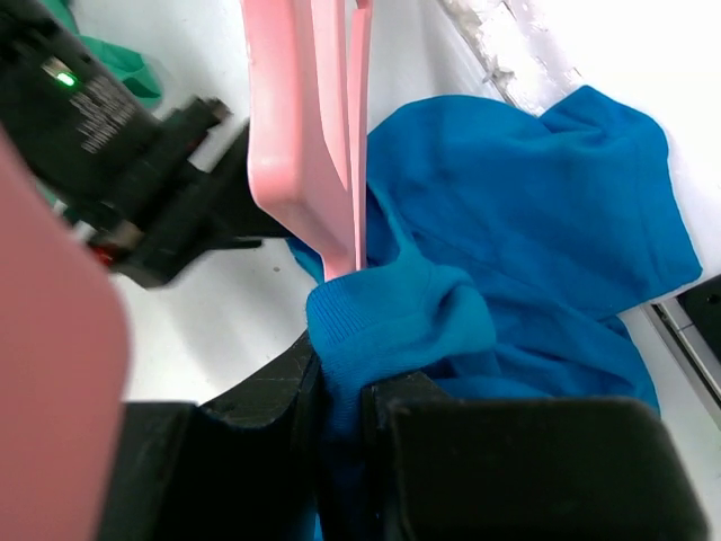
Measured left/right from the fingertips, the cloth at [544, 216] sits 114 mm to the right.
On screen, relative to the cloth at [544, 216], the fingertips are lower.
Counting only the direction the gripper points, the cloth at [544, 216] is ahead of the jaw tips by 111 mm.
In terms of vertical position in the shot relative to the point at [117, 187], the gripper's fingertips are further down.
